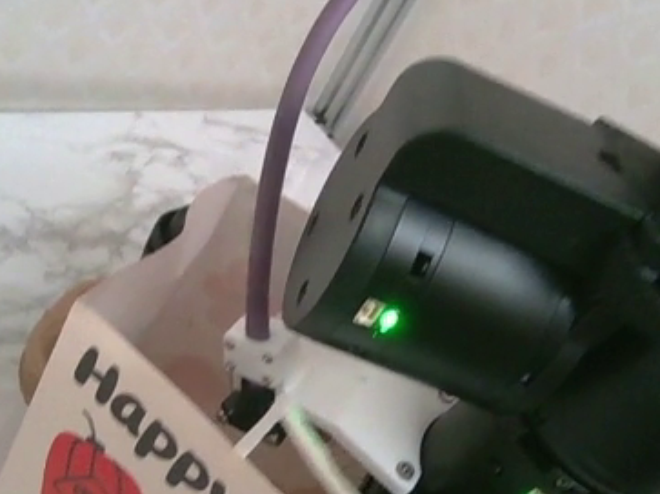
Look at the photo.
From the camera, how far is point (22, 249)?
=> 557 mm
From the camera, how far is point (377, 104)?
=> 960 mm
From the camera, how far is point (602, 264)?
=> 148 mm
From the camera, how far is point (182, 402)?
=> 201 mm
